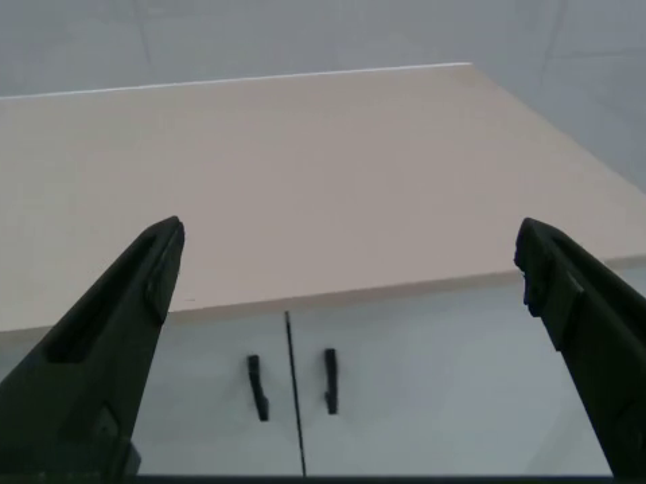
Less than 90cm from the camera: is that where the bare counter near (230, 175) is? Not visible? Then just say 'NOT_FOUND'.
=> Yes
